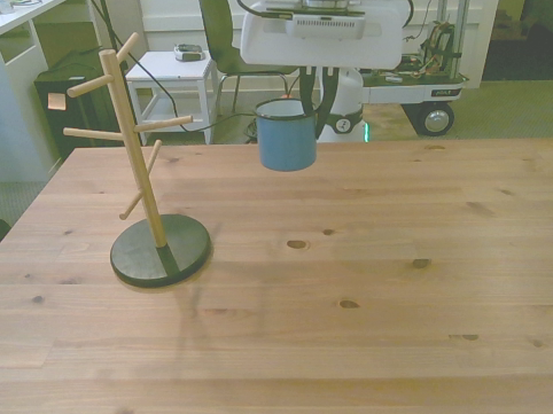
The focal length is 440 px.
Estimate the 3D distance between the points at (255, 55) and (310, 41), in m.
0.071
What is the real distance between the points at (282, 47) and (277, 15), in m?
0.039
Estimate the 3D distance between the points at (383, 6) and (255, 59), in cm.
16.7
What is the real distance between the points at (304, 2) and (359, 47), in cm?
8.6
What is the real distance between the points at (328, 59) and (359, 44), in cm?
4.1
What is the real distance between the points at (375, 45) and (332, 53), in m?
0.054
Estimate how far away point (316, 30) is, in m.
0.543
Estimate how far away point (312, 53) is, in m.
0.553
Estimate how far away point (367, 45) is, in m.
0.546
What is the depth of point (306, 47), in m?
0.550
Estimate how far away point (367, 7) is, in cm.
52.7
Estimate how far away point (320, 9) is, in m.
0.518
